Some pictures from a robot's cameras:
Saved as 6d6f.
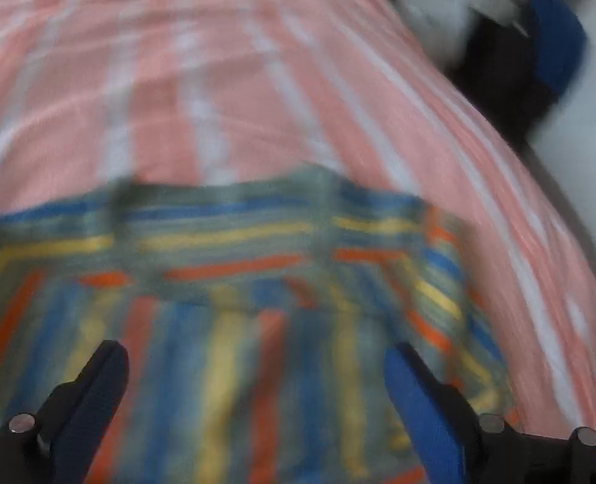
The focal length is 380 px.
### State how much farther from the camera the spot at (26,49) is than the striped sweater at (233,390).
The spot at (26,49) is farther by 121 mm.

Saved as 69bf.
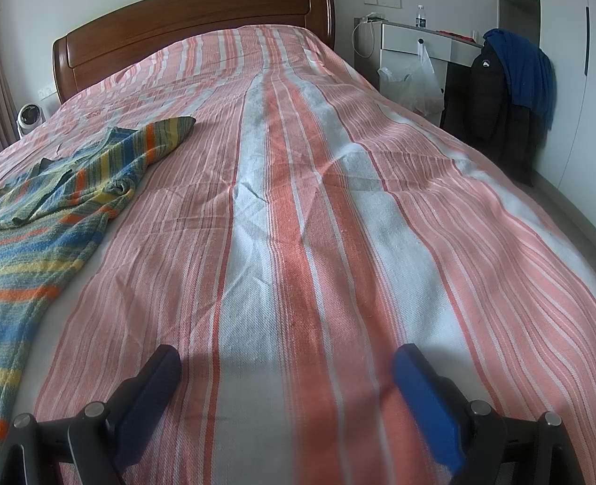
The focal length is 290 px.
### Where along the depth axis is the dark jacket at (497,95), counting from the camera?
It's 1164 mm away.

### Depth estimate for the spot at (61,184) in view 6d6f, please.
Roughly 230 mm from the viewpoint.

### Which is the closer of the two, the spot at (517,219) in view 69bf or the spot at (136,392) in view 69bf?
the spot at (136,392) in view 69bf

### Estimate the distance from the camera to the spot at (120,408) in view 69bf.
59 mm, roughly.

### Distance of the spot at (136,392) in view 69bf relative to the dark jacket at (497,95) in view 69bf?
Just about 1816 mm.

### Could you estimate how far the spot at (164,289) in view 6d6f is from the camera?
The depth is 215 mm.

